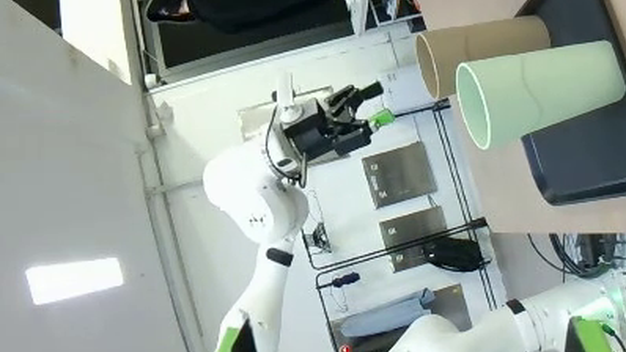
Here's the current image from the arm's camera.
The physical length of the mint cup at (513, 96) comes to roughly 17.0 centimetres.
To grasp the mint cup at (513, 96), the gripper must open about 7.0 centimetres.
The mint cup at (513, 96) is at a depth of 51.1 centimetres.
